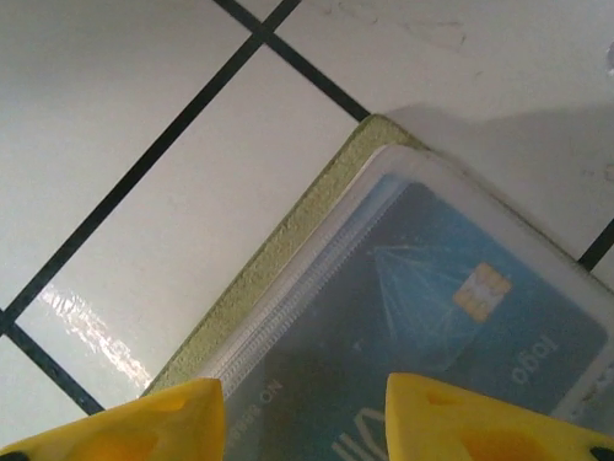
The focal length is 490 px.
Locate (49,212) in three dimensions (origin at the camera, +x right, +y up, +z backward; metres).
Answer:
(-0.067, 0.005, -0.123)

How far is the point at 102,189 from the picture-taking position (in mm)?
123

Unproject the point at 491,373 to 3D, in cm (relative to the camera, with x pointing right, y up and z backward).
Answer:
(3.9, -3.0, -10.5)

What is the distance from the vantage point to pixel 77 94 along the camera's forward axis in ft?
0.410

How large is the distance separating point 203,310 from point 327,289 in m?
0.033

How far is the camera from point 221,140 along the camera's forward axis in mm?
124

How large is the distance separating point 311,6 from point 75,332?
4.07 inches

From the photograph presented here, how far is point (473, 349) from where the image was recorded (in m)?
0.106

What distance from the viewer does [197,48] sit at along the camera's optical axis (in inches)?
4.93

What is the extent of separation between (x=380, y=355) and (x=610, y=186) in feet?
0.237

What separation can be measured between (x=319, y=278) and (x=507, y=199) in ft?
0.169

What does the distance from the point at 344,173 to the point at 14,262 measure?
0.288ft

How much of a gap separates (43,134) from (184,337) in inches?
2.55

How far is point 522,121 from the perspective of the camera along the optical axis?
4.84 inches

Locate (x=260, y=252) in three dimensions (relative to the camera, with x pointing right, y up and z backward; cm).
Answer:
(-1.2, -0.5, -12.1)

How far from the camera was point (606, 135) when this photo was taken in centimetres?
12.2

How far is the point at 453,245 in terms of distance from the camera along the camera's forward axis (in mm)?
109

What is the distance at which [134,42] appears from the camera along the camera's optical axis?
12.6 centimetres
